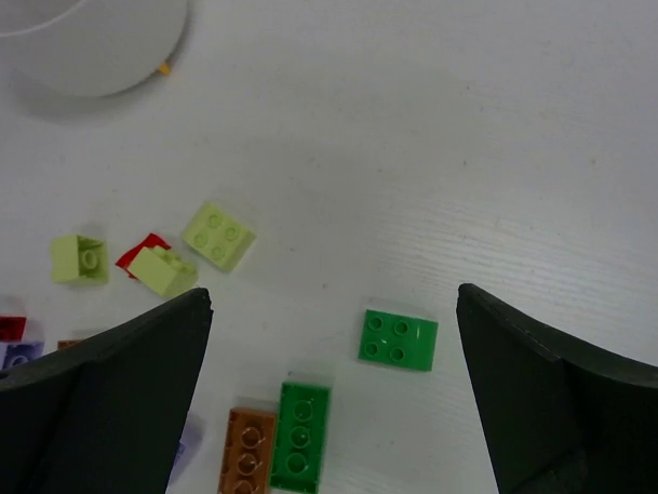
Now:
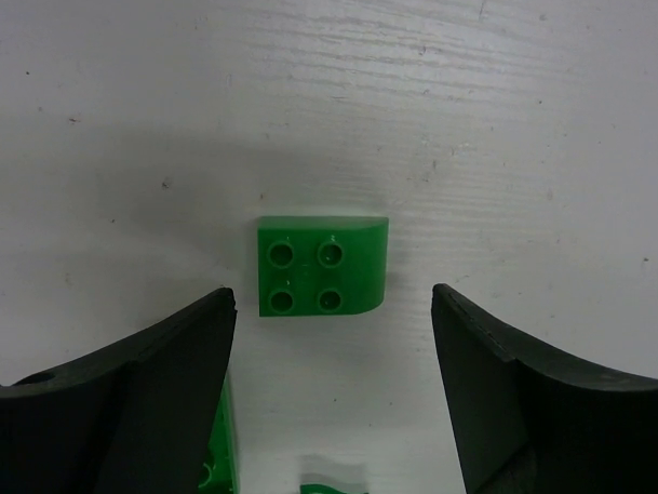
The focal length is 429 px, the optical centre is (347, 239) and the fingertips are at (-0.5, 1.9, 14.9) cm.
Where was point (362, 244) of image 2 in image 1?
[419, 328]
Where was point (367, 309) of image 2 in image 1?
[421, 370]
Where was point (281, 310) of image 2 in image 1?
[370, 354]
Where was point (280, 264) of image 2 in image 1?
[374, 327]
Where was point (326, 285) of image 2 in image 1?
[396, 345]
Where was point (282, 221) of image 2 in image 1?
[380, 312]
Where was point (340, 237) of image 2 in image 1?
[408, 320]
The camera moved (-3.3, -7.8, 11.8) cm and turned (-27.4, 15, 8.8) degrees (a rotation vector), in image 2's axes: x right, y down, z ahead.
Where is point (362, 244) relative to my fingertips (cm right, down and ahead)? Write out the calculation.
Same point in image 1: (419, 328)
Lens distortion: small
Corrected for the turn = (419, 328) rotated by (27.4, -15, -8.8) degrees = (301, 115)
Parallax in y = 115 - 244 = -129 px
Pixels from centre = 115 - 239 = -124 px
Depth = (focal length * move down - pixels from centre * move ahead) / parallax = (429 * (-7.8) - (-124) * 11.8) / (-129) = (-3346.2 - (-1463.2)) / (-129) = -1883 / (-129) = 14.6 cm
Right of the camera = (x - centre x) * depth / focal length = (362 - 347) * 14.6 / 429 = 0.5 cm
Down from the camera = (y - centre y) * depth / focal length = (244 - 239) * 14.6 / 429 = 0.2 cm
Offset = (right, down, depth) - fingertips = (0.5, 0.2, 14.6) - (-0.5, 1.9, 14.9) = (1.0, -1.7, -0.3) cm
Between the fingers? maybe
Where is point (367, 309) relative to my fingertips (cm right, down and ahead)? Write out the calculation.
Same point in image 1: (421, 370)
Lens distortion: small
Corrected for the turn = (421, 370) rotated by (27.4, -15, -8.8) degrees = (308, 156)
Parallax in y = 156 - 309 = -153 px
Pixels from centre = 156 - 239 = -83 px
Depth = (focal length * move down - pixels from centre * move ahead) / parallax = (429 * (-7.8) - (-83) * 11.8) / (-153) = (-3346.2 - (-979.4)) / (-153) = -2366.8 / (-153) = 15.5 cm
Right of the camera = (x - centre x) * depth / focal length = (367 - 347) * 15.5 / 429 = 0.7 cm
Down from the camera = (y - centre y) * depth / focal length = (309 - 239) * 15.5 / 429 = 2.5 cm
Offset = (right, down, depth) - fingertips = (0.7, 2.5, 15.5) - (-0.5, 1.9, 14.9) = (1.2, 0.6, 0.6) cm
Between the fingers? yes
